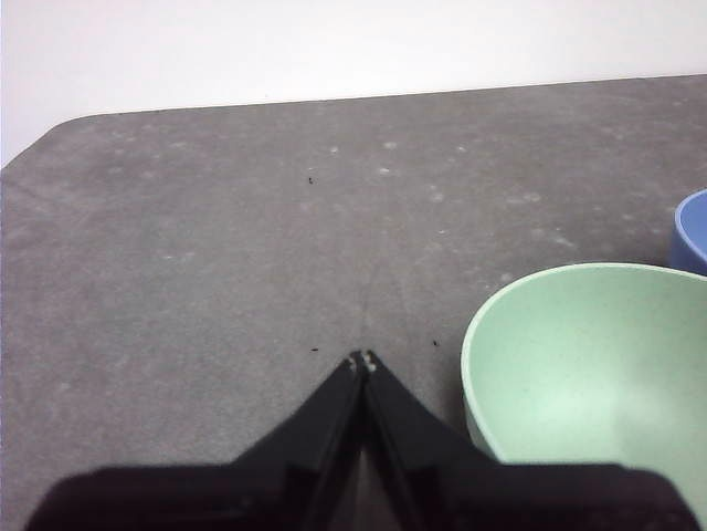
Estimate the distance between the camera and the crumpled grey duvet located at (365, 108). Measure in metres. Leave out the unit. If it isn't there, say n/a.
n/a
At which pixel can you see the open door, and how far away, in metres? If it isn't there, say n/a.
n/a
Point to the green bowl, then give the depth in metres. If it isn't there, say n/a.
(597, 377), 0.254 metres
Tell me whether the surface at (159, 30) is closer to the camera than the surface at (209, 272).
no
